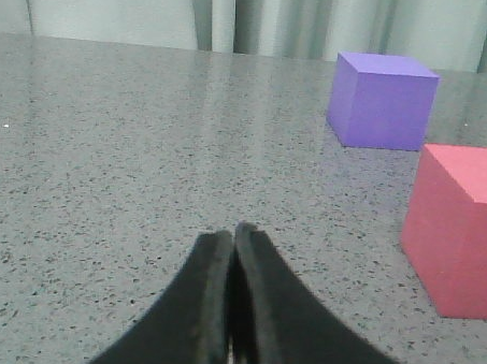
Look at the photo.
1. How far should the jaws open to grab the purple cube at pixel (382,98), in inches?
About 3.1 in across.
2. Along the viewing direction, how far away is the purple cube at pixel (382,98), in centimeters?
I'd say 38.8 cm.
